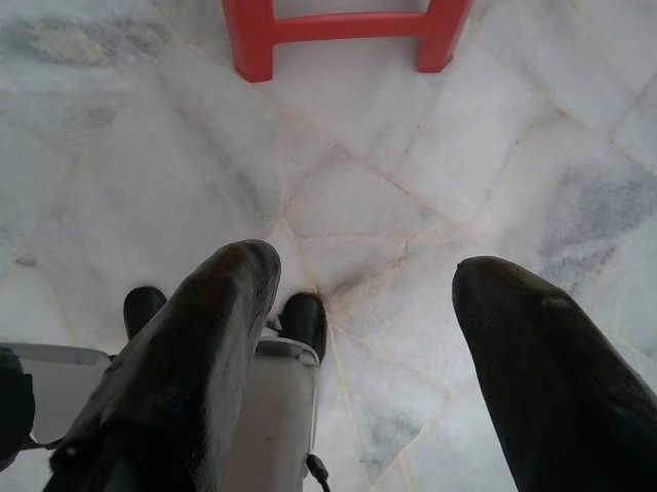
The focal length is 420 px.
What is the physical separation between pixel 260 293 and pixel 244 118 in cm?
59.2

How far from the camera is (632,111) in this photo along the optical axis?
2.140 ft

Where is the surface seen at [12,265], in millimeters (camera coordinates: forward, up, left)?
(632, -38, 482)

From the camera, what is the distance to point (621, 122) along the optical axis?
25.63 inches

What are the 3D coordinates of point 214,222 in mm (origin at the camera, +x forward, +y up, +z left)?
(633, 28, 173)

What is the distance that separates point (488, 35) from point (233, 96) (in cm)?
41.0

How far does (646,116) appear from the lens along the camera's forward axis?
653 mm

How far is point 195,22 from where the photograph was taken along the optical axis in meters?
0.637

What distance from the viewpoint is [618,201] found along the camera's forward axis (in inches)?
25.51

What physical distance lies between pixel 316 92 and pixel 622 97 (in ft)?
1.597

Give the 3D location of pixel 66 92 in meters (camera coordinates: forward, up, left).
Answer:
(0.633, 0.229, 0.401)

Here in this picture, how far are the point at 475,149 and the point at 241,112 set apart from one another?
1.204 feet

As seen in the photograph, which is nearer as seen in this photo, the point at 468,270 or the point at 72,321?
the point at 468,270

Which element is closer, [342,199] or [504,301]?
[504,301]

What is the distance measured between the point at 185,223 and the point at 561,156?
0.596 metres

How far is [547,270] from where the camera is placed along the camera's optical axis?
0.641 meters

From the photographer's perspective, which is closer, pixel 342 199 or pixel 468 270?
pixel 468 270

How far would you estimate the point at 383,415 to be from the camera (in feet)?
2.064

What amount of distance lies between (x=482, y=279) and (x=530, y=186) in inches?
24.84

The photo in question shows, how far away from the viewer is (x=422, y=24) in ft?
1.704

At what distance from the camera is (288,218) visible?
0.633 meters
